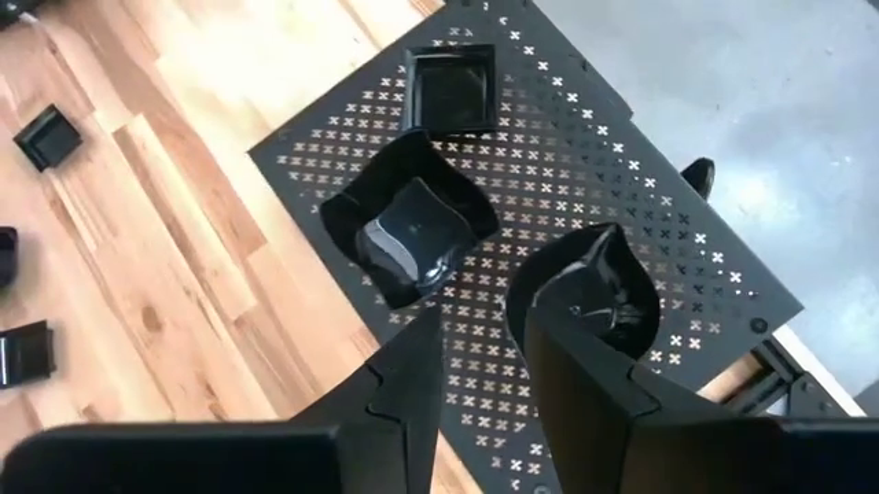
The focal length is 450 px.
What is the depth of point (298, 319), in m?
0.463
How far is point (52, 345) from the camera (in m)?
0.484
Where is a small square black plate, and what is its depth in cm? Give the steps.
Position in the image: (453, 76)
Endpoints: (407, 89), (496, 89)
Span in pixels = 496 − 407 = 89 px
Actual span ≈ 6.1 cm
Depth = focal length × actual span / span in pixels = 450 × 6.1 / 89 = 30.8 cm
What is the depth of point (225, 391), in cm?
45.8
